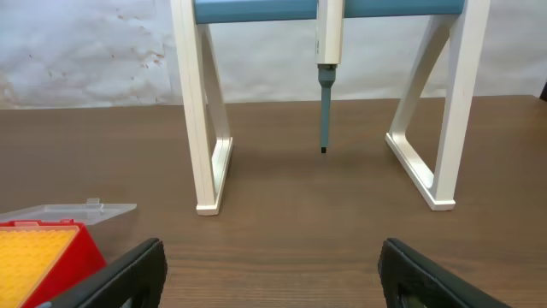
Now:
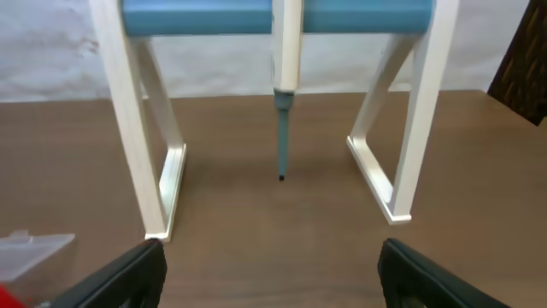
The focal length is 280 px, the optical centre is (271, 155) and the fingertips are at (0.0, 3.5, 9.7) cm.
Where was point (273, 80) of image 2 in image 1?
[318, 57]
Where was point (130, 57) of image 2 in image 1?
[197, 43]
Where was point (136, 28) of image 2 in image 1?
[204, 17]
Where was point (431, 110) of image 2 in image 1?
[470, 91]
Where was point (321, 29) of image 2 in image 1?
[362, 13]
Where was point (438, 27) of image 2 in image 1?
[473, 7]
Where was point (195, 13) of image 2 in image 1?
[254, 3]
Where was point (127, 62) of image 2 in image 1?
[195, 47]
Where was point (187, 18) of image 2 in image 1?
[247, 7]
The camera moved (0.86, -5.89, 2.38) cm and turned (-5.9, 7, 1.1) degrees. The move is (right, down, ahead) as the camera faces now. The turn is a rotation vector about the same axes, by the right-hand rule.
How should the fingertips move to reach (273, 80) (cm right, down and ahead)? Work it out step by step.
Match in image 1: (318, 57)
Lens distortion: small
Without the rotation = (318, 57) rotated by (5.9, -7, -1.1) degrees = (282, 24)
Shift in y = 24 - 80 = -56 px
Pixels from centre = 24 - 155 = -131 px
Depth = (focal length · move down - pixels from centre · move ahead) / shift = (280 · (-5.89) - (-131) · 2.38) / (-56) = (-1649.2 - (-311.78)) / (-56) = -1337.42 / (-56) = 23.9 cm
Right of the camera = (x - centre x) · depth / focal length = (273 - 271) · 23.9 / 280 = 0.2 cm
Down from the camera = (y - centre y) · depth / focal length = (80 - 155) · 23.9 / 280 = -6.4 cm
Offset = (right, down, depth) - fingertips = (0.2, -6.4, 23.9) - (0.0, 3.5, 9.7) = (0.2, -9.9, 14.2) cm
If I closed now, would that point be between the fingertips? no
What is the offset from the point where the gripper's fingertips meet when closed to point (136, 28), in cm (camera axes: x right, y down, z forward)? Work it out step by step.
Match in image 1: (204, 17)
Lens distortion: small
Without the rotation = (204, 17) rotated by (5.9, -7, -1.1) degrees = (158, -26)
Shift in y = -26 - 28 = -54 px
Pixels from centre = -26 - 155 = -181 px
Depth = (focal length · move down - pixels from centre · move ahead) / shift = (280 · (-5.89) - (-181) · 2.38) / (-54) = (-1649.2 - (-430.78)) / (-54) = -1218.42 / (-54) = 22.6 cm
Right of the camera = (x - centre x) · depth / focal length = (136 - 271) · 22.6 / 280 = -10.9 cm
Down from the camera = (y - centre y) · depth / focal length = (28 - 155) · 22.6 / 280 = -10.3 cm
Offset = (right, down, depth) - fingertips = (-10.9, -10.3, 22.6) - (0.0, 3.5, 9.7) = (-10.9, -13.8, 12.9) cm
If I closed now, would that point be between the fingertips? no
